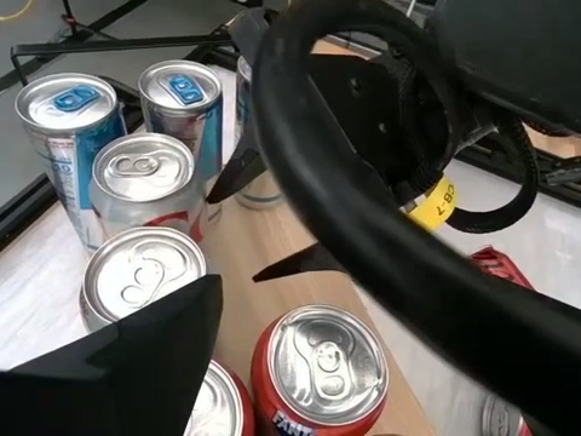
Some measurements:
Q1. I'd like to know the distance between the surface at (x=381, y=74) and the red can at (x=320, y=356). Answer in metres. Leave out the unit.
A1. 0.12

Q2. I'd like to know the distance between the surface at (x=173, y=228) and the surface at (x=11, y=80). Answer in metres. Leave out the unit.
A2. 2.06

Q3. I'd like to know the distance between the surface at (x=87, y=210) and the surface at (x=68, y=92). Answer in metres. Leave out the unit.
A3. 0.08

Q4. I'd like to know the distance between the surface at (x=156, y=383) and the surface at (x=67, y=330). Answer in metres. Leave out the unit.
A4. 0.30

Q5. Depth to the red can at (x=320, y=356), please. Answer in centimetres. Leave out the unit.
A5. 17

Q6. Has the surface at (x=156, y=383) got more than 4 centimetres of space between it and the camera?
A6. yes

